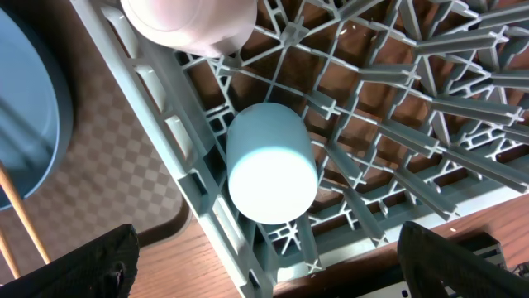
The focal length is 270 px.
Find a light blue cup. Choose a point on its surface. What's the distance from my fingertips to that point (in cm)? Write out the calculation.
Where the fingertips would meet: at (261, 246), depth ≈ 9.5 cm
Light blue cup: at (271, 161), depth ≈ 16.5 cm
Ahead = object depth - fingertip depth = 16.5 - 9.5 = 7.0 cm
Right of the fingertips ≈ 0.6 cm
Down from the fingertips ≈ -2.6 cm
Total distance = √(ahead² + right² + down²) = √(7.0² + 0.6² + (-2.6)²) = 7.5 cm
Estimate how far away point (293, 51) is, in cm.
24.3
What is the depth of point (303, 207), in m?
0.173
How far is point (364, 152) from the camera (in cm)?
27.4
